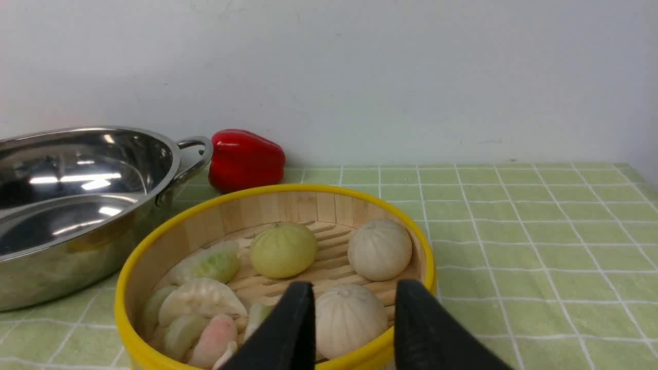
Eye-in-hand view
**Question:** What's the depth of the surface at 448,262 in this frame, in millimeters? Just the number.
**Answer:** 421

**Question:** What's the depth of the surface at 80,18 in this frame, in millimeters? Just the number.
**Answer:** 535

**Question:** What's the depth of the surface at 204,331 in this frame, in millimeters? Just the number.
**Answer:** 321

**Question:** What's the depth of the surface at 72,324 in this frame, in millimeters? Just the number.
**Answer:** 374

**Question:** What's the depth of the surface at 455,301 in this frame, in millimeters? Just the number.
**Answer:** 376

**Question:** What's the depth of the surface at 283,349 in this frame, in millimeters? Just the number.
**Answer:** 84

